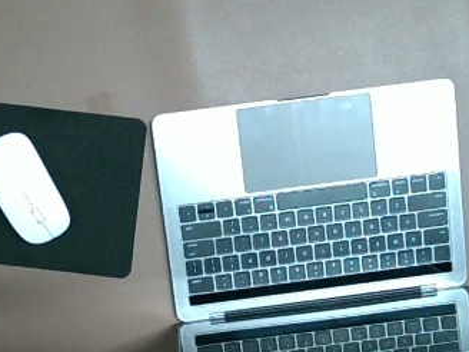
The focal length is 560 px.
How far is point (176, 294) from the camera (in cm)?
56.9
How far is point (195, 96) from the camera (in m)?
0.55
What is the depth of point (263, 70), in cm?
55.1
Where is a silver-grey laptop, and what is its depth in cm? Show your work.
Location: (310, 205)
Edges: (166, 230), (461, 192)
Size in pixels = √((461 − 166)² + (230 − 192)²) = 297 px
Real size ≈ 30.2 cm
Distance from the camera = focal length × real size / size in pixels = 560 × 30.2 / 297 = 56.9 cm
